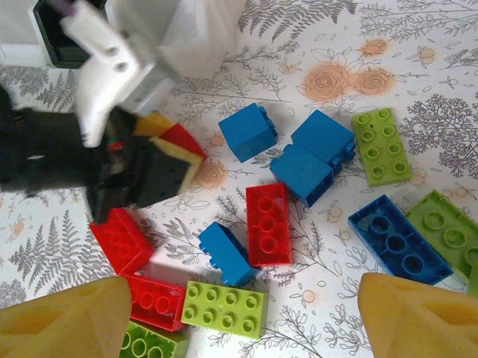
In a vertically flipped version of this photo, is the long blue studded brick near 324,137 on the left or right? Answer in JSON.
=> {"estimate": "right"}
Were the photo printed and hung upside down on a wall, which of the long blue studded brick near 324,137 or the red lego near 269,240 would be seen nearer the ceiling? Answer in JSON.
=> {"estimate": "the red lego"}
